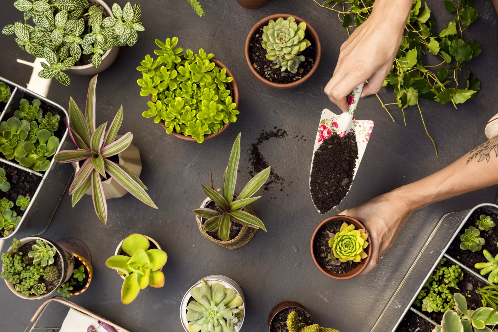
- Give me the range from the camera to the small white pot at (119, 251). A rough figure will do. Write numbers in words.
- Sixty-three centimetres.
- Give me the range from the camera to the terracotta pot at (233, 96). A rough figure will do. Write numbers in words.
- Sixty-four centimetres.
- Give me the range from the camera to the floral patterned trowel. A rough figure will do. Write numbers in words.
- Sixty-five centimetres.
- Give me the range from the camera to point (332, 142). A rough figure will do. Write numbers in words.
- Sixty-six centimetres.
- Give me the range from the camera to point (398, 5). A rough figure will do. Write numbers in words.
- Fifty-three centimetres.
- Give me the range from the camera to point (58, 137). A rough figure will do. Write numbers in words.
- Sixty-one centimetres.
- the camera and point (99, 155) more than 30 centimetres apart? (Y/N)
- Y.
- The small white pot at (119, 251) from the terracotta pot at (233, 96), distance? A rough figure will do. Write numbers in words.
- Thirty centimetres.
